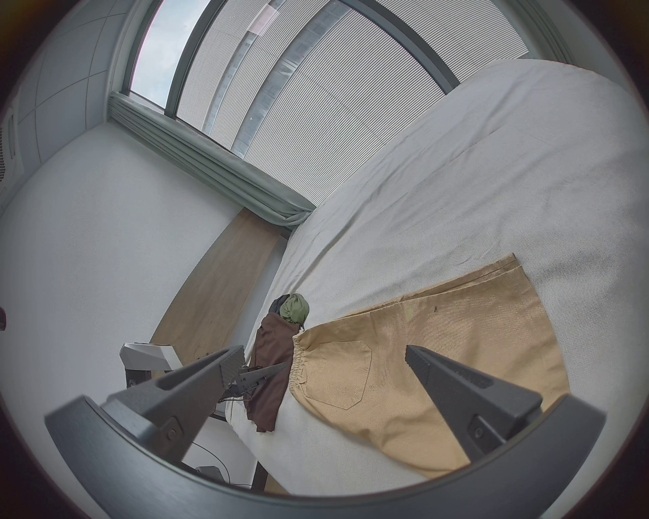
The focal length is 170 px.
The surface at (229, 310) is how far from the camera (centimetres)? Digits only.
95.3
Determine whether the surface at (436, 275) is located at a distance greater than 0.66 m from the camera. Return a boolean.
false
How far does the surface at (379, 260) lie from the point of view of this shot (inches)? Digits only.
16.4
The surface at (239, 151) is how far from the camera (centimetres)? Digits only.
116.9
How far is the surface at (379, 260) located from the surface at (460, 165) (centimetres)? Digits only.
32.3
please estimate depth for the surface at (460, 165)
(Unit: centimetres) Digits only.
33.1
